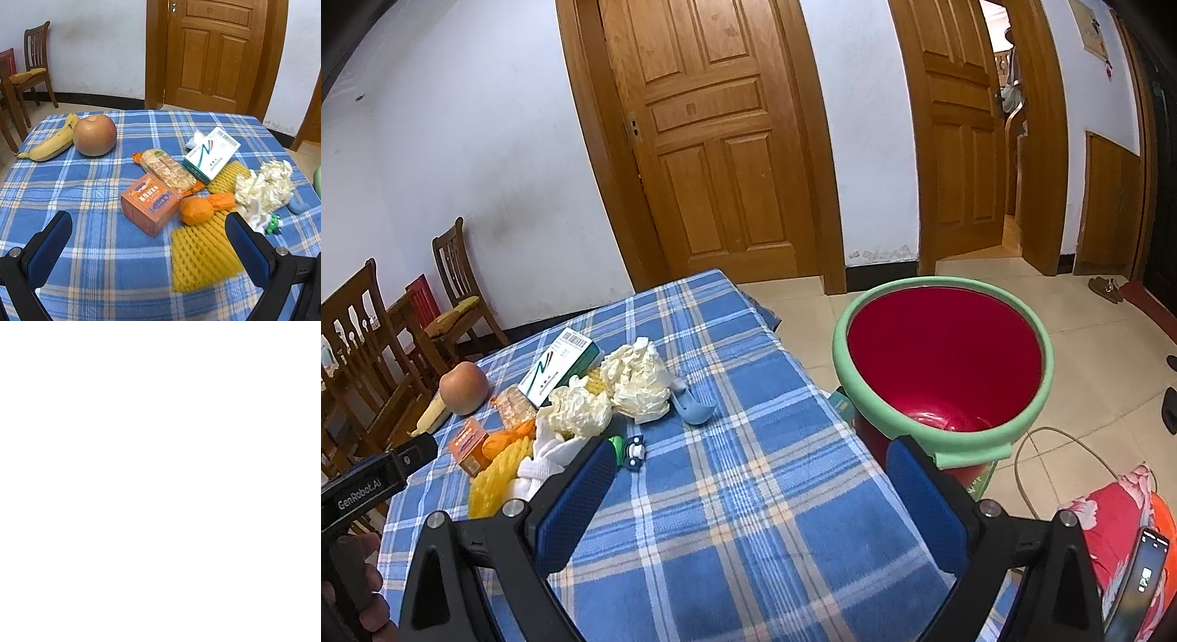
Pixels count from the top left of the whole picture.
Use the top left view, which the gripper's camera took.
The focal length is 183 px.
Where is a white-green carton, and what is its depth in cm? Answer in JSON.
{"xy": [211, 152], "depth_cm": 24.6}
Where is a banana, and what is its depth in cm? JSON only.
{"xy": [51, 147], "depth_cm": 26.9}
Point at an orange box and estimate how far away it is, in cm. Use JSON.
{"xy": [149, 202], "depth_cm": 17.8}
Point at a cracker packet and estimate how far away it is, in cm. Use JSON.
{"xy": [167, 168], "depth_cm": 24.8}
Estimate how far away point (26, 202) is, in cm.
21.3
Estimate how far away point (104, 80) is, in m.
1.442
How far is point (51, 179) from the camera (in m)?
0.249
